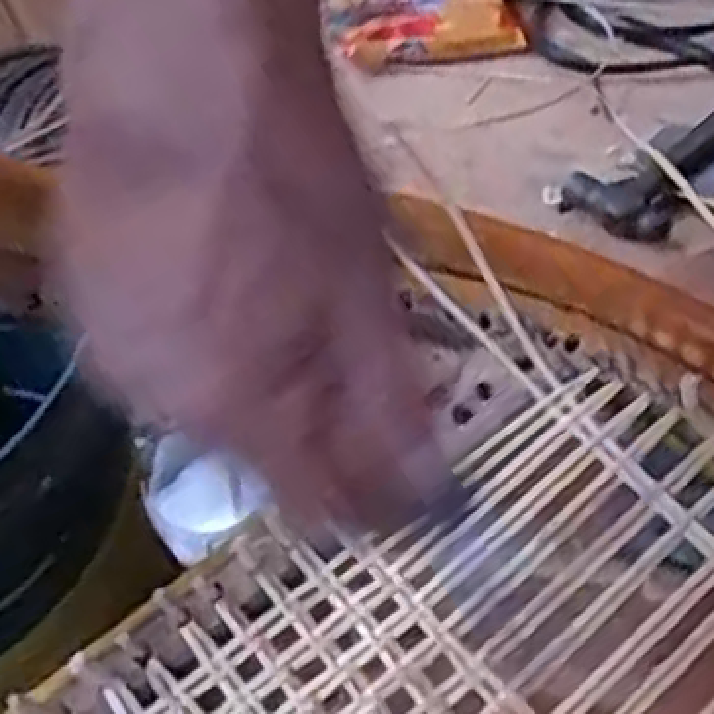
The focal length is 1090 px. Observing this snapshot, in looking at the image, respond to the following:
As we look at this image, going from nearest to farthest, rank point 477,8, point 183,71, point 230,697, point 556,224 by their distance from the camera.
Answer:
point 183,71
point 230,697
point 556,224
point 477,8

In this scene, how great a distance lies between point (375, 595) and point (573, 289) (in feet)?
0.40

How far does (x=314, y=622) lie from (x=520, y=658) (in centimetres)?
5.9

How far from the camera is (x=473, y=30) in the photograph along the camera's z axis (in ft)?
2.06

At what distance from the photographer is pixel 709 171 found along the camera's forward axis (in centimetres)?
52.2

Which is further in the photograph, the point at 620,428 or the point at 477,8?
the point at 477,8

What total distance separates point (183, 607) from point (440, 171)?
29.8cm

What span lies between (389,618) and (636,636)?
0.07 meters

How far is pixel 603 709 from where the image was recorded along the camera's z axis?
29.1 centimetres

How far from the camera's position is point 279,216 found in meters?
0.20

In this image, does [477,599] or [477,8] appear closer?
[477,599]

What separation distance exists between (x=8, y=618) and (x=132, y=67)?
353mm

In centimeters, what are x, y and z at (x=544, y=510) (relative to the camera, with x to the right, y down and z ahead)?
(5.6, 4.6, 32.5)

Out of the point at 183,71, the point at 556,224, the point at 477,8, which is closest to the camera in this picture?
the point at 183,71

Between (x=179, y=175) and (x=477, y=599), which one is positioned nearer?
(x=179, y=175)

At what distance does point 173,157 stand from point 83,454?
27.7cm

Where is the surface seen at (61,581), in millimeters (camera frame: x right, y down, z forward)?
(-132, 100, 501)

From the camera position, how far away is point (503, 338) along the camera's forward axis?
0.36 m

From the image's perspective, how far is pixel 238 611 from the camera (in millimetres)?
325

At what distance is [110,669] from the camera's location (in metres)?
0.32

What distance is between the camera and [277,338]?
8.10 inches

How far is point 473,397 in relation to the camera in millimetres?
346

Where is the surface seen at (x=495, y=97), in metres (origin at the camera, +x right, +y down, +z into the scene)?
(0.077, -0.145, 0.599)
